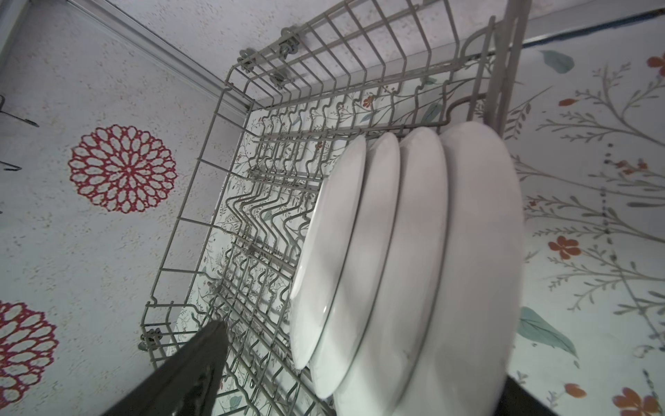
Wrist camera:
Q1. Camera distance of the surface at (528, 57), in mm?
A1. 202

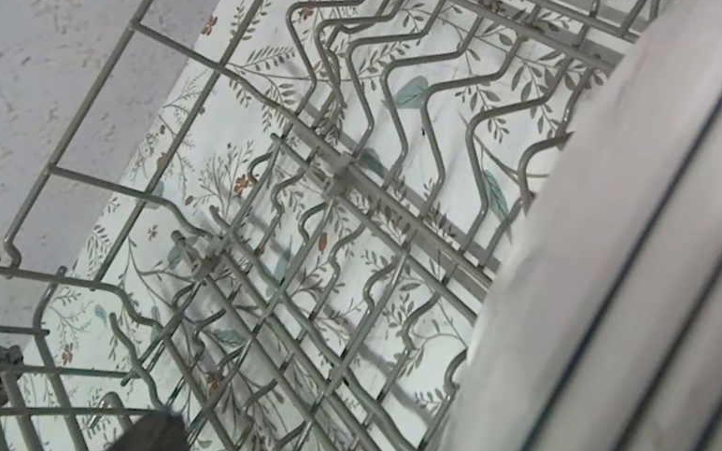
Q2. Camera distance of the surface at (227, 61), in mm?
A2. 409

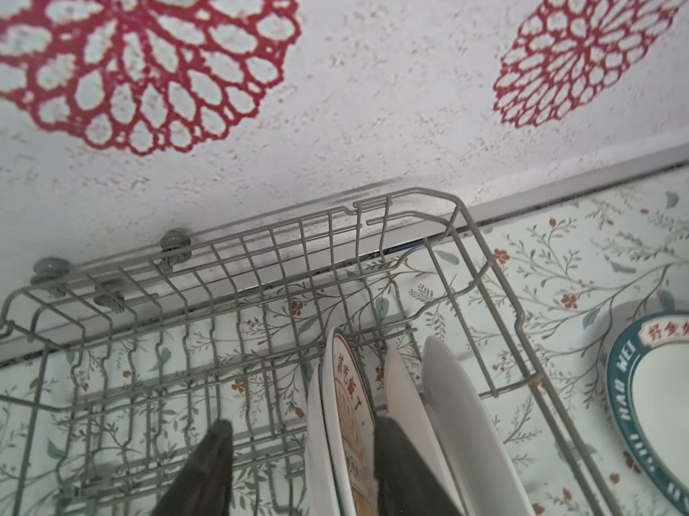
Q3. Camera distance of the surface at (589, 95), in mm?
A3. 388

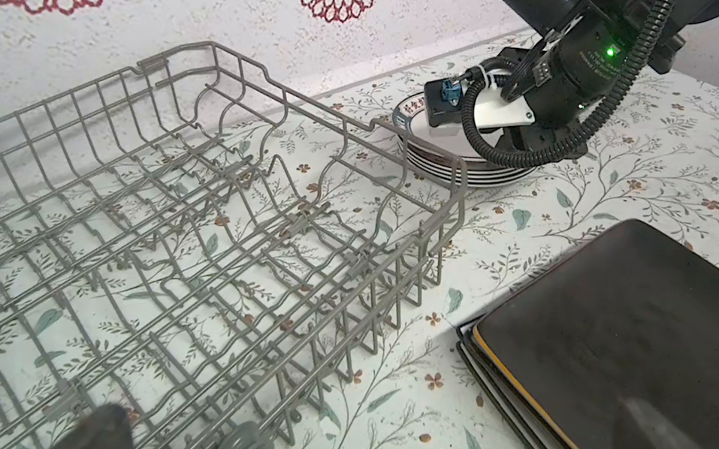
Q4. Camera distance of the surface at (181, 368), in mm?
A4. 428

